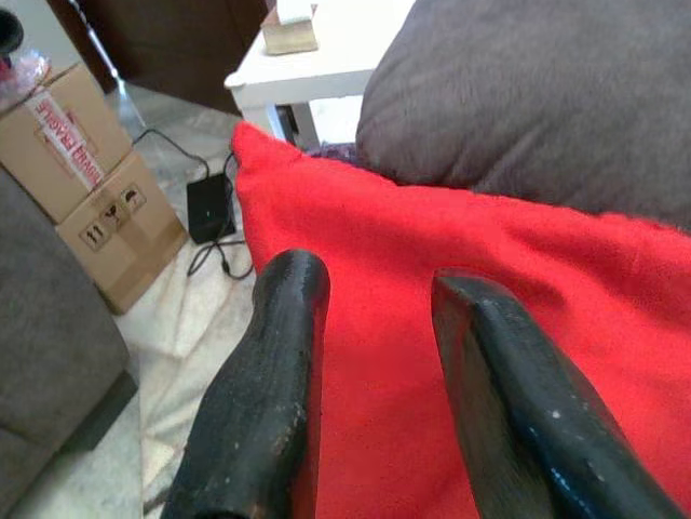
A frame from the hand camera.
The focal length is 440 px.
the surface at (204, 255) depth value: 95.4 cm
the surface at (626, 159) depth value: 19.6 cm
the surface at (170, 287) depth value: 91.0 cm
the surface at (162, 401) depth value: 74.9 cm
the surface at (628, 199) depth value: 19.9 cm
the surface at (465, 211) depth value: 19.2 cm
